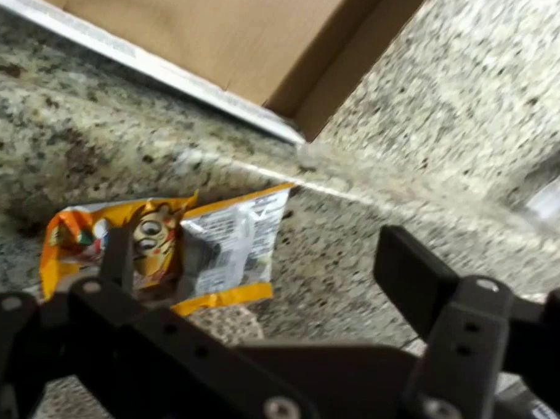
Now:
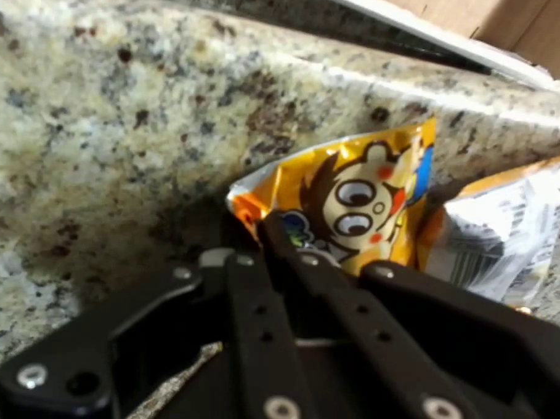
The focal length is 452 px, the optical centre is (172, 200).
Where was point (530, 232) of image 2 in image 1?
[238, 237]
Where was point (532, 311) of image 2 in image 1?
[276, 290]
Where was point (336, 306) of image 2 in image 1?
on the gripper
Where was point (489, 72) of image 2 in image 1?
[269, 130]
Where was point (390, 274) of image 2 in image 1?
on the gripper
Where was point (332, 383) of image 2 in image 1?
on the gripper
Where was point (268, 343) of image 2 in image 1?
on the gripper
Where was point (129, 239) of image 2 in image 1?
out of view
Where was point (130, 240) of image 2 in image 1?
out of view
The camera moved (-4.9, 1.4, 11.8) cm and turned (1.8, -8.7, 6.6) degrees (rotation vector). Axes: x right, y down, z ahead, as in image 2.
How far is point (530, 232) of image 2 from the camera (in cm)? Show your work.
Same point in image 1: (238, 237)
Lens distortion: small
Corrected for the turn = (238, 237) rotated by (-1.8, 8.7, -6.6) degrees = (315, 241)
Parallax in x = 315 - 530 = -215 px
Pixels from centre = 315 - 172 = 143 px
Depth = (focal length · move right - pixels from centre · move ahead) / parallax = (452 · (-4.9) - 143 · 11.8) / (-215) = (-2214.8 - 1687.4) / (-215) = -3902.2 / (-215) = 18.1 cm
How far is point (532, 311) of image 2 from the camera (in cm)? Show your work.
Same point in image 1: (276, 290)
Lens distortion: small
Corrected for the turn = (276, 290) rotated by (-1.8, 8.7, -6.6) degrees = (364, 292)
Parallax in x = 364 - 532 = -168 px
Pixels from centre = 364 - 172 = 192 px
Depth = (focal length · move right - pixels from centre · move ahead) / parallax = (452 · (-4.9) - 192 · 11.8) / (-168) = (-2214.8 - 2265.6) / (-168) = -4480.4 / (-168) = 26.7 cm
